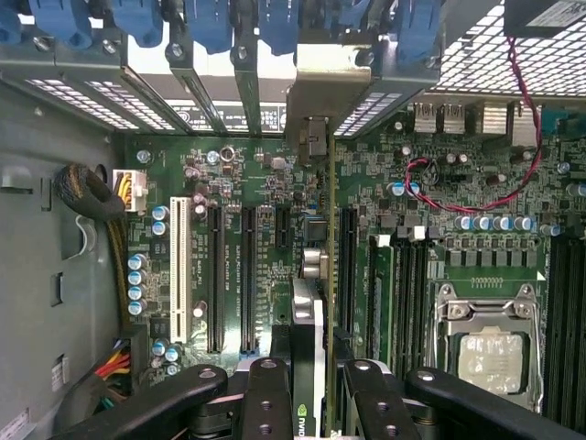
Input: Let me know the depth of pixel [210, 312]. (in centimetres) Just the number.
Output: 21.8
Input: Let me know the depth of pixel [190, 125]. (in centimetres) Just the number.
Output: 19.7
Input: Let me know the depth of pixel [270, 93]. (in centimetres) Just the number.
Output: 14.1
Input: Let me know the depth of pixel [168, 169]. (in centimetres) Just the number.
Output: 22.0
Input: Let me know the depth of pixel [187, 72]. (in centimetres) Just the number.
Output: 11.8
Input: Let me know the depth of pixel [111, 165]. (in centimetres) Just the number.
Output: 21.4
